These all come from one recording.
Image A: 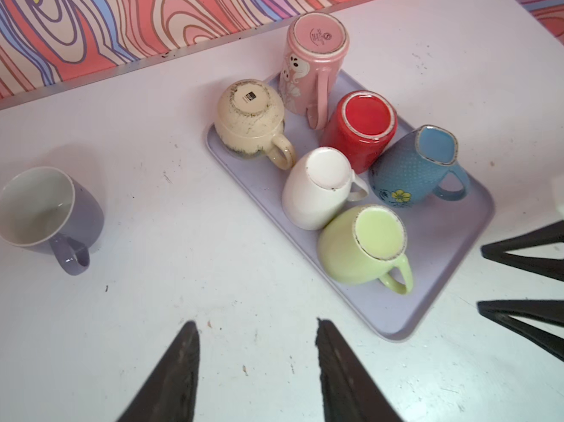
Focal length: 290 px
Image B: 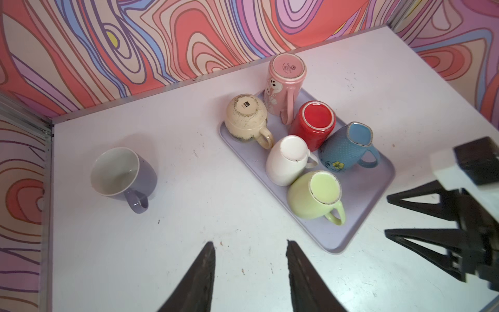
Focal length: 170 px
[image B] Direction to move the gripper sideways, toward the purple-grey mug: left.
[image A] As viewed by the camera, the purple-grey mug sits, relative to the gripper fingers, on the left.
